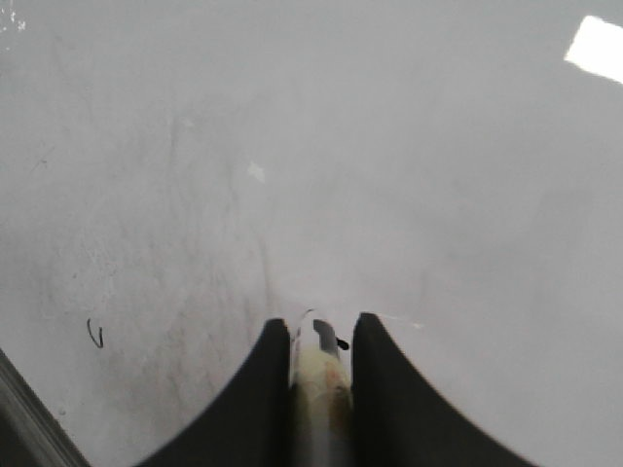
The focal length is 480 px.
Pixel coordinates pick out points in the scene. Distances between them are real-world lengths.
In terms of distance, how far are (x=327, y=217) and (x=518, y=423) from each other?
101 millimetres

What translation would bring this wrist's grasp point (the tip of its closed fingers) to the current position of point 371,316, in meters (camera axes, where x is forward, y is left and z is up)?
(0.063, -0.020, -0.003)

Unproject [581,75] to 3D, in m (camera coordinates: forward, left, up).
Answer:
(0.167, -0.092, 0.051)

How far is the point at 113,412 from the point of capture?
0.746 ft

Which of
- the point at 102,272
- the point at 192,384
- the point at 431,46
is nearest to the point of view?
the point at 431,46

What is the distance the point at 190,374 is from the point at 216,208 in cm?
7.5

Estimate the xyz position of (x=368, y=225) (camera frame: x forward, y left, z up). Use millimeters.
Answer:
(190, -21, -1)

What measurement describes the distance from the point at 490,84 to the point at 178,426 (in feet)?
0.633

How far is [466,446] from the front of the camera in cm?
6.4

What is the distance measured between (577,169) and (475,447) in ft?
0.430

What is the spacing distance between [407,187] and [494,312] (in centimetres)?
5.6

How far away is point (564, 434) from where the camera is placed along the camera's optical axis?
6.28 inches

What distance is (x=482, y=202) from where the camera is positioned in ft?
0.575

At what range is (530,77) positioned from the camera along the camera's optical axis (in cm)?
17.3

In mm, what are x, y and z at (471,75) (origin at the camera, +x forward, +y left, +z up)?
(180, -59, 56)

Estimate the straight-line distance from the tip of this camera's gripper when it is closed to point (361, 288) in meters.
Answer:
0.074

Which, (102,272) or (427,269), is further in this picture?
(102,272)

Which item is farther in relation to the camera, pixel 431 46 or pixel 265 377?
pixel 431 46

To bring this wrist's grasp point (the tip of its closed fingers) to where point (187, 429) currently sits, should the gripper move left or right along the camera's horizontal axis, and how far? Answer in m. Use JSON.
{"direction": "left", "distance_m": 0.020}

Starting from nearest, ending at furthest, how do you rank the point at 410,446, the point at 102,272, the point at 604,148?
the point at 410,446, the point at 604,148, the point at 102,272

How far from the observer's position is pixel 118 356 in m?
0.229

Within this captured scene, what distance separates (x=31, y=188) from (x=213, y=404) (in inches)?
9.17

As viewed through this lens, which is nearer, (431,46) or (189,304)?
(431,46)

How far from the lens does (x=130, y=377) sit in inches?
8.88

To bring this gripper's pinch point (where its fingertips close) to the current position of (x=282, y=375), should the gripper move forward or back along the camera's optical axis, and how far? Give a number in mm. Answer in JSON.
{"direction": "back", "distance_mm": 30}

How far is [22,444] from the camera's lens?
0.785ft

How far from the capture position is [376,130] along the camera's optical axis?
0.631 feet
